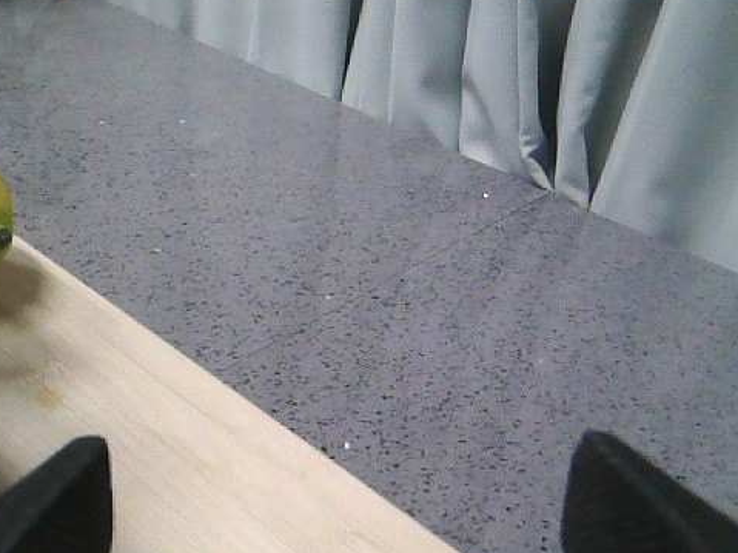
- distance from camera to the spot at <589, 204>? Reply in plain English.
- From where the picture was taken, the spot at <589, 204> is about 52.4 cm away.
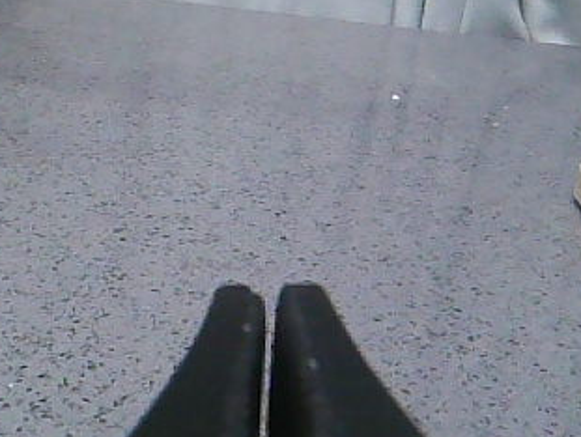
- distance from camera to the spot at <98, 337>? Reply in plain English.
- From where the picture was taken, the spot at <98, 337> is about 30.9 cm away.
